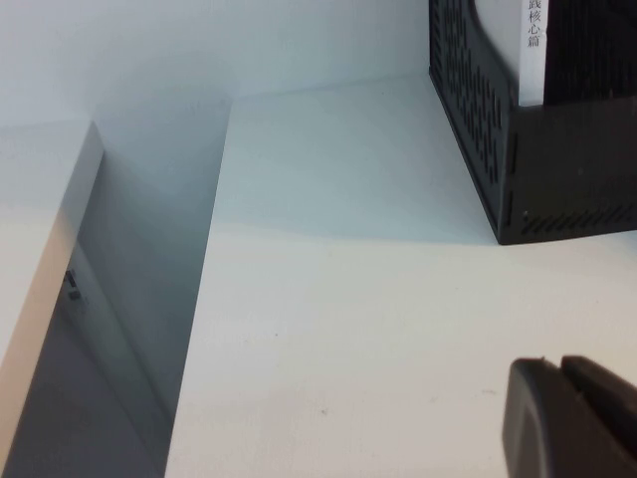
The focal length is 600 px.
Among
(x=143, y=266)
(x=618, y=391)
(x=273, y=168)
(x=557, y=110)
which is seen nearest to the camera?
(x=618, y=391)

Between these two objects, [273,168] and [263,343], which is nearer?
[263,343]

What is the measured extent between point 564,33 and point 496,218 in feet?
0.71

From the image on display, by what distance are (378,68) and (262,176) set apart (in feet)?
0.59

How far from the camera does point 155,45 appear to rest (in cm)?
52.3

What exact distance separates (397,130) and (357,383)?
0.25 meters

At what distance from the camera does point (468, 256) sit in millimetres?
364

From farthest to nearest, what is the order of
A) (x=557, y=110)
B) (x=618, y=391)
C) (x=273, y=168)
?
(x=273, y=168) → (x=557, y=110) → (x=618, y=391)

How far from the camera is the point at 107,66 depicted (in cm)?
53.1

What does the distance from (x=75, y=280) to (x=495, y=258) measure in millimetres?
387

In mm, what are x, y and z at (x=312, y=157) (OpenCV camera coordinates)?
(-2, -74, 469)

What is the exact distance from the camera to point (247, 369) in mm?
312

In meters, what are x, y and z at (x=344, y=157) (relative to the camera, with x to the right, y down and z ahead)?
(0.023, -0.073, 0.464)

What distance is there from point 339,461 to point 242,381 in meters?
0.07

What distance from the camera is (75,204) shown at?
1.593 feet

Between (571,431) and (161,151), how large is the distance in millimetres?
550

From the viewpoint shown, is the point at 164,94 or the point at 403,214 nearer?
the point at 403,214

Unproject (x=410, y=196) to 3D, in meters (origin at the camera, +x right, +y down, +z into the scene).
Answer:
(0.066, -0.039, 0.417)

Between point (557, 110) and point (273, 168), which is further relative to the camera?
point (273, 168)

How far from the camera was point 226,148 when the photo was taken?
49.3cm

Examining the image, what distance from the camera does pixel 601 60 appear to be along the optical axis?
454mm

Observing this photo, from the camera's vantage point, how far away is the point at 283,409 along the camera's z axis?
0.955 ft

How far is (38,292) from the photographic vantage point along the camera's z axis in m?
0.39
